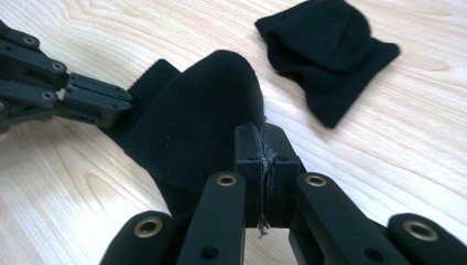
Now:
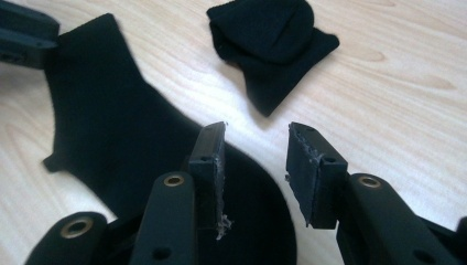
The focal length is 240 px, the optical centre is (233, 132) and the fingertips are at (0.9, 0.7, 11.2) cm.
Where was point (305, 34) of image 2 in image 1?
[366, 43]
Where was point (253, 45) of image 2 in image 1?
[314, 54]
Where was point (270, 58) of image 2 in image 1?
[333, 67]
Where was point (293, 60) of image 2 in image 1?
[356, 69]
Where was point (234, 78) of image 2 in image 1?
[288, 89]
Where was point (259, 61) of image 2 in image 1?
[322, 70]
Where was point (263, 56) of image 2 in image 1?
[326, 65]
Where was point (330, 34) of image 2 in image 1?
[390, 43]
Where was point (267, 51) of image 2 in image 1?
[328, 60]
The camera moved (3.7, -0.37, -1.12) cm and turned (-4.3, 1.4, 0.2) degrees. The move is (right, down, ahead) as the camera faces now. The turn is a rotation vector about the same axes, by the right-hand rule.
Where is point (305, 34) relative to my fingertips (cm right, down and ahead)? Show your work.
Match in image 1: (366, 43)
Lens distortion: small
Corrected for the turn = (366, 43) rotated by (4.3, -1.4, -0.2) degrees = (362, 23)
Disparity in x = 362 - 305 = 57 px
Pixels from centre = 362 - 233 = 129 px
Depth = (focal length · move right - pixels from centre · move ahead) / disparity = (240 · 3.7 - 129 · (-1.12)) / 57 = (888 - (-144.48)) / 57 = 1032.48 / 57 = 18.1 cm
Right of the camera = (x - centre x) · depth / focal length = (305 - 233) · 18.1 / 240 = 5.4 cm
Down from the camera = (y - centre y) · depth / focal length = (34 - 132) · 18.1 / 240 = -7.4 cm
Offset = (right, down, depth) - fingertips = (5.4, -7.4, 18.1) - (0.9, 0.7, 11.2) = (4.5, -8.1, 6.9) cm
Between the fingers? no
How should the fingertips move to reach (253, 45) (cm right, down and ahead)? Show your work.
Match in image 1: (314, 54)
Lens distortion: small
Corrected for the turn = (314, 54) rotated by (4.3, -1.4, -0.2) degrees = (309, 34)
Disparity in x = 309 - 253 = 56 px
Pixels from centre = 309 - 233 = 76 px
Depth = (focal length · move right - pixels from centre · move ahead) / disparity = (240 · 3.7 - 76 · (-1.12)) / 56 = (888 - (-85.12)) / 56 = 973.12 / 56 = 17.4 cm
Right of the camera = (x - centre x) · depth / focal length = (253 - 233) · 17.4 / 240 = 1.4 cm
Down from the camera = (y - centre y) · depth / focal length = (45 - 132) · 17.4 / 240 = -6.3 cm
Offset = (right, down, depth) - fingertips = (1.4, -6.3, 17.4) - (0.9, 0.7, 11.2) = (0.5, -7.0, 6.2) cm
Between the fingers? no
